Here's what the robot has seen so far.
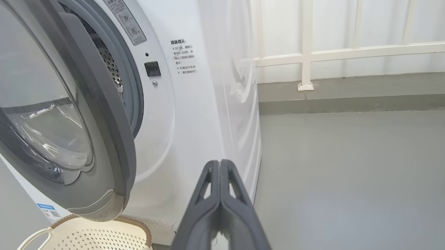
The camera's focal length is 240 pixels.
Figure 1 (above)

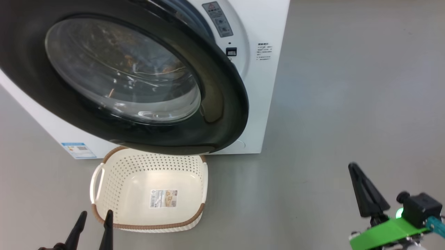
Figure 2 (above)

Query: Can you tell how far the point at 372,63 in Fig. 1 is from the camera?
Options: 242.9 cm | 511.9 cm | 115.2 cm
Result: 115.2 cm
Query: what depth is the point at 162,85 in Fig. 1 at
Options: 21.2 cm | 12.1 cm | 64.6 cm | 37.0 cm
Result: 37.0 cm
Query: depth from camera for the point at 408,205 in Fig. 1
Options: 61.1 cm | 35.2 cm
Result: 61.1 cm
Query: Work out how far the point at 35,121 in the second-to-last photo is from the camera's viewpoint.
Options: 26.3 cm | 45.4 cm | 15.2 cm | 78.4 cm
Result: 45.4 cm
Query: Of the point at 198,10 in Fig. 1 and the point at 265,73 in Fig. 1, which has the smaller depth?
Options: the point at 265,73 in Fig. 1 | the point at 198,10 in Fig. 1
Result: the point at 198,10 in Fig. 1
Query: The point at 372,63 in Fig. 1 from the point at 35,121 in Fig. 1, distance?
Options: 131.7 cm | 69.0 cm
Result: 131.7 cm
